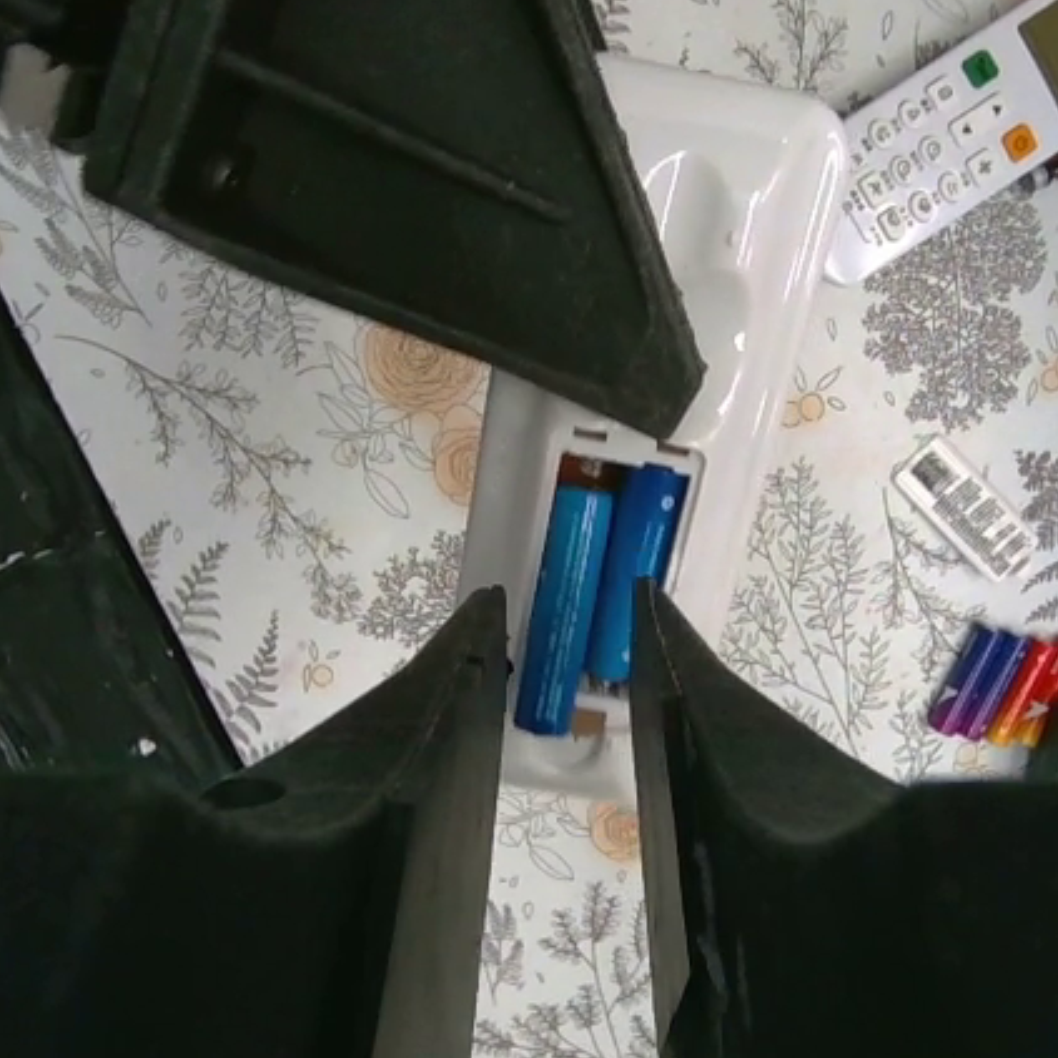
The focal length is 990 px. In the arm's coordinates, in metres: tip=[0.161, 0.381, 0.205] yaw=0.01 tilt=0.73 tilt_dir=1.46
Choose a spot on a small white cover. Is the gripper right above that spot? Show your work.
Small white cover: at (966, 505)
Spot straight below the gripper: (559, 585)
Gap right in the image ≈ 0.161 m
Gap up in the image ≈ -0.018 m (measured in the arm's xy plane; from this camera angle, the point appears above the landing spot)
Image right, in the arm's axes = (cos(yaw), sin(yaw)) = (cos(0.01), sin(0.01)) = (1.000, 0.010)
Image up, in the arm's axes = (-sin(yaw), cos(yaw)) = (-0.010, 1.000)
Move = gap right * image right + gap up * image up = 0.161 * (1.000, 0.010) + (-0.018) * (-0.010, 1.000) = (0.161, -0.016) m
New position = tip + move = (0.161, 0.381) + (0.161, -0.016) = (0.322, 0.365) m
Distance to move = sqrt(0.161^2 + (-0.016)^2) = 0.162 m
Lined up (within 0.02 m)? 0.162 >= 0.02, so no
